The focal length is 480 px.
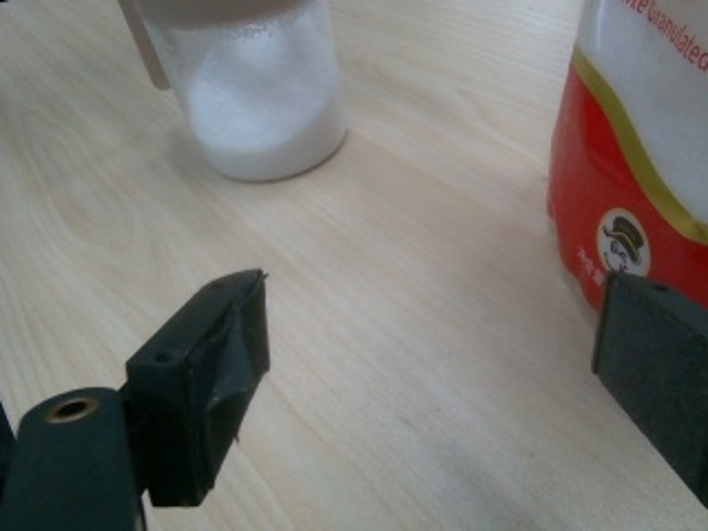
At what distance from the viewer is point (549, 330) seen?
162 millimetres

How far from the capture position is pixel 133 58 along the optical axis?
0.36 meters

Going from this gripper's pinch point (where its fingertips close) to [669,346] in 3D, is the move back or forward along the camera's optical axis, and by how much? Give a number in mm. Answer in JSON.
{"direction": "back", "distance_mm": 37}

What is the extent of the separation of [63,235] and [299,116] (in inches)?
4.90

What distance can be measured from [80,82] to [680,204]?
0.37 metres

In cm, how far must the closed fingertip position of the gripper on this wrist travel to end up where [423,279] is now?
7.5

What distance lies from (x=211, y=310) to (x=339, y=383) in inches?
3.52

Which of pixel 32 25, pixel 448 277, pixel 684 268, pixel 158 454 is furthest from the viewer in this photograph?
pixel 32 25

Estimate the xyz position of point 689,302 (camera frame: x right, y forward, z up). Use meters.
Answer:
(0.058, 0.078, -0.006)

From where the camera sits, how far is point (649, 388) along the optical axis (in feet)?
0.26

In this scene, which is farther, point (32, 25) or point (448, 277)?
point (32, 25)

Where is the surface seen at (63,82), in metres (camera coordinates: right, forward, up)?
(-0.204, 0.350, 0.128)

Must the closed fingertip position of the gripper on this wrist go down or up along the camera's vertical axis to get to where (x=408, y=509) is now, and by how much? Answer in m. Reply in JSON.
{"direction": "down", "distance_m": 0.061}

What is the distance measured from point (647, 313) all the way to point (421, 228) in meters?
0.13

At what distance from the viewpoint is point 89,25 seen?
1.378ft

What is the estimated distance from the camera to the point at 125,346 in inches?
7.24

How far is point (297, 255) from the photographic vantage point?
20.4 cm

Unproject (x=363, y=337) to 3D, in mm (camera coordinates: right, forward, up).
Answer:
(4, 172, -26)

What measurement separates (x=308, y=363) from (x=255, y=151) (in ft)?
0.36

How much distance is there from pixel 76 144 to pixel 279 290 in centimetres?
18.4

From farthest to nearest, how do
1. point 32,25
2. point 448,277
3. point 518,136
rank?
point 32,25 > point 518,136 > point 448,277

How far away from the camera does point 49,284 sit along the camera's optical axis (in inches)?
8.35

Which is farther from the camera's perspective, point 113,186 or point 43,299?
point 113,186

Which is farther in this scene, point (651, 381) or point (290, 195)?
point (290, 195)

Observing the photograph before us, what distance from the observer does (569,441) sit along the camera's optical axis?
13.7 cm

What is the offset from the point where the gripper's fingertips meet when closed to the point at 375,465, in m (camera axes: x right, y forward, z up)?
(-0.010, 0.029, -0.052)

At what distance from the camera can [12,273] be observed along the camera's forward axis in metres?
0.22
